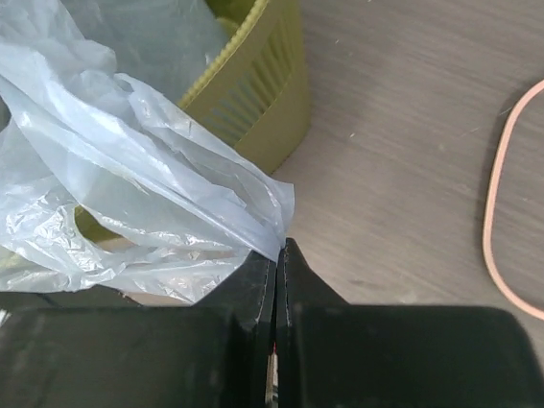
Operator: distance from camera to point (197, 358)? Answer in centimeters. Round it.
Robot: 3cm.
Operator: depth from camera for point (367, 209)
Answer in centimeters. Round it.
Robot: 41cm.
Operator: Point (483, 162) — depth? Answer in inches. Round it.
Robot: 15in.
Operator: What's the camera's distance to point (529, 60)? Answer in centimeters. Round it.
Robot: 38cm.
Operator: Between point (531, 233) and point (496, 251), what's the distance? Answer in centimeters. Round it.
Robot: 4cm.
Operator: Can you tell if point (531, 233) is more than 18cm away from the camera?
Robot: Yes.
